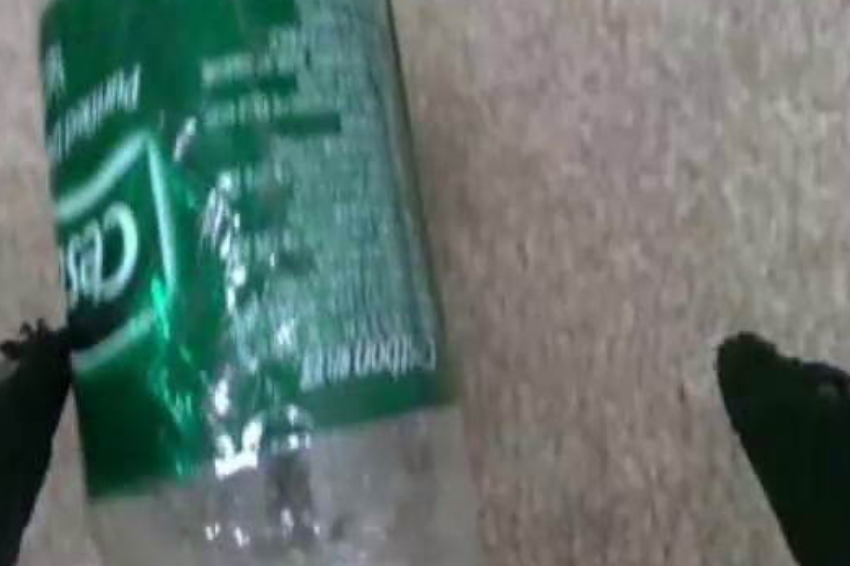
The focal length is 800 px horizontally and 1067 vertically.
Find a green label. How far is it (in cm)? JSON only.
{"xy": [227, 118], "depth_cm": 10.6}
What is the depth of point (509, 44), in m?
0.153
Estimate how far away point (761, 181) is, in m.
0.140
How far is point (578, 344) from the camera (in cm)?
14.2
